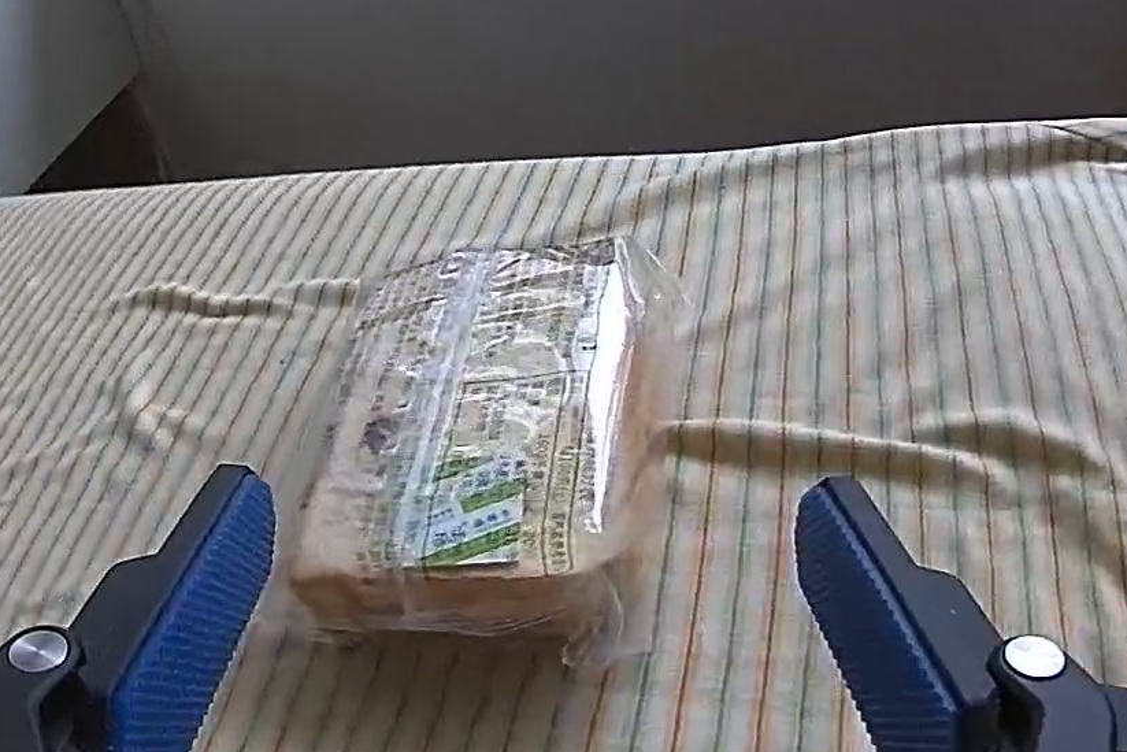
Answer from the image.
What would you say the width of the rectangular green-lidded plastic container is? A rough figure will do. Rectangular green-lidded plastic container not found
At which pixel can you see a green printed label, and how far away, in centimetres? (481,518), 18 centimeters
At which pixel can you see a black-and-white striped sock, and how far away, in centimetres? Not in the image
